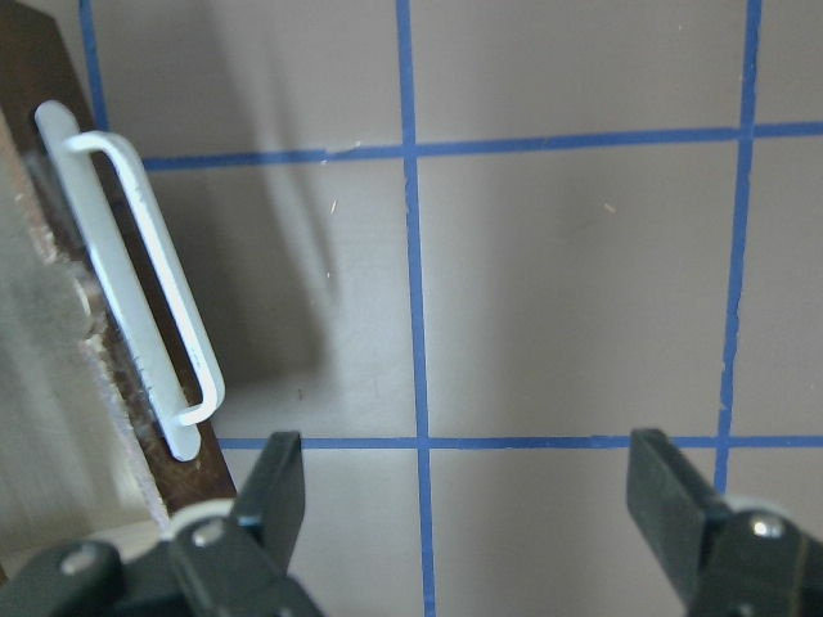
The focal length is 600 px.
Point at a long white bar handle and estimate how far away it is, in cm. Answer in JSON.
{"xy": [70, 147], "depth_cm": 30.5}
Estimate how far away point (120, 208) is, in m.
0.349
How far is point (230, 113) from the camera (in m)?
0.449
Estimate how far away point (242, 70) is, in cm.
44.1
